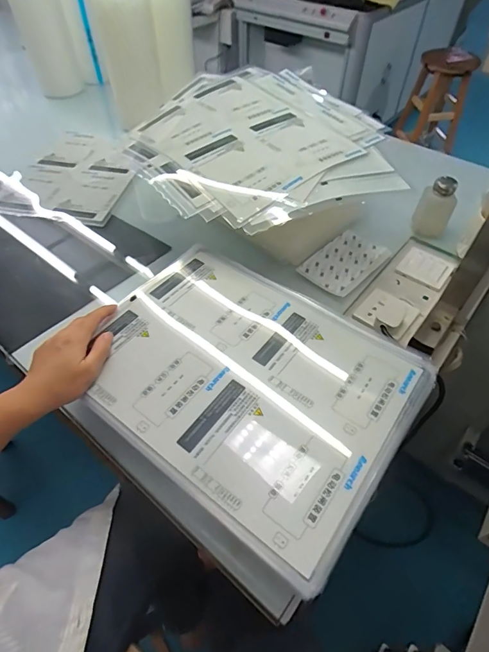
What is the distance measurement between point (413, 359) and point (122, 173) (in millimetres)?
830

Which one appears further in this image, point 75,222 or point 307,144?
point 75,222

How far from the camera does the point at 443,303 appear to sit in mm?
630

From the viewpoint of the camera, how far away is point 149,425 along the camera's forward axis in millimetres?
424

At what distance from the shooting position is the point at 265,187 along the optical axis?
1.976ft

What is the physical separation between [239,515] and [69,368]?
243mm

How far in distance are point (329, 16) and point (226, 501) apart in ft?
8.012

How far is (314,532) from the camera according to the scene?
1.169 feet

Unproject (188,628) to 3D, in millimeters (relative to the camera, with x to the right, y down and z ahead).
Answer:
(-106, 576, 734)

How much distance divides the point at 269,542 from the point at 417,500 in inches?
38.51

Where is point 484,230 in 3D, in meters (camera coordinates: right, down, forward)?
(0.330, -0.131, 0.531)

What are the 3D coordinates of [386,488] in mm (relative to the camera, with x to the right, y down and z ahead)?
(429, 492, 1170)

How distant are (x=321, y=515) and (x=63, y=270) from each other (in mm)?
2090

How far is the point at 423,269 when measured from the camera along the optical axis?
73.1 cm

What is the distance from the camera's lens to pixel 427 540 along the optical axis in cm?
110.2

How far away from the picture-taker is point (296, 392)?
0.450 metres

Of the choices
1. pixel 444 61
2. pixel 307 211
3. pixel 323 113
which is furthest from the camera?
pixel 444 61

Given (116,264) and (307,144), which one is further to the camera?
(116,264)

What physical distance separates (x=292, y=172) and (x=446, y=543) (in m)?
1.088

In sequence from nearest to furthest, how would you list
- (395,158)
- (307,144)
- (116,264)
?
(307,144) → (395,158) → (116,264)

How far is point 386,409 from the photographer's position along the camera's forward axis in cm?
43.7

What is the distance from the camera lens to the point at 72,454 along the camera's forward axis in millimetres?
1271

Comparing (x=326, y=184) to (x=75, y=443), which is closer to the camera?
(x=326, y=184)
